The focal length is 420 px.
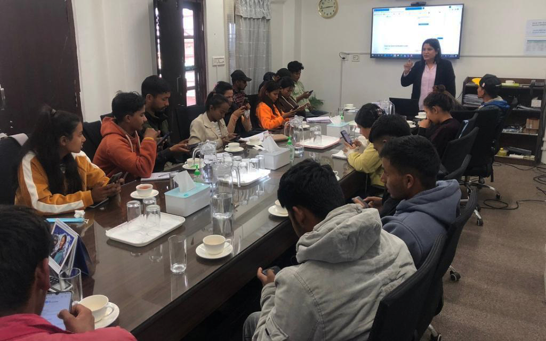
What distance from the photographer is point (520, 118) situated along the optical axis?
5.41 meters

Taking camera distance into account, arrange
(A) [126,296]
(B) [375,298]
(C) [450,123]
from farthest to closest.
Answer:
(C) [450,123] > (A) [126,296] > (B) [375,298]

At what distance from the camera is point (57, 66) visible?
350 cm

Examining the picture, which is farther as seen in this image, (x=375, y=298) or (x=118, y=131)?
(x=118, y=131)

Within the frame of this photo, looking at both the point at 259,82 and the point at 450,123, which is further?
the point at 259,82

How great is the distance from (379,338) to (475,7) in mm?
5675

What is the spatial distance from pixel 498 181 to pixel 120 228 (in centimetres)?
421

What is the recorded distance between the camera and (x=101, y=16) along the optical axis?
3.84 meters

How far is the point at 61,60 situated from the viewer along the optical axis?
11.6 ft

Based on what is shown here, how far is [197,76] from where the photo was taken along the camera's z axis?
5.05 m

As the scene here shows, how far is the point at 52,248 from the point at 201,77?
14.1 ft

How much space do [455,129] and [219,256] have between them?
227 centimetres

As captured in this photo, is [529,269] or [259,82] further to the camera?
[259,82]

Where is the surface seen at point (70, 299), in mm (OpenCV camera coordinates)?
(-557, 355, 1151)

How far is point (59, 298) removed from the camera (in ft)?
3.78

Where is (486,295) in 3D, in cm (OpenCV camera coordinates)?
(127, 74, 249)

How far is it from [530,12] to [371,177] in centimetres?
404

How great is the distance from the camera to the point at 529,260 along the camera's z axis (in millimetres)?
2900

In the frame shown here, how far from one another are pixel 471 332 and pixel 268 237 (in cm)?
126

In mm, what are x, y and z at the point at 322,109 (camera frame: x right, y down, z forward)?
(808, -1001, 6879)

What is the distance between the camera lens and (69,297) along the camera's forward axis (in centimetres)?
116

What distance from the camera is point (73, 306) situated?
1103 mm

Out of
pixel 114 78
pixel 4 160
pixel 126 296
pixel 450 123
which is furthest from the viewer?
pixel 114 78
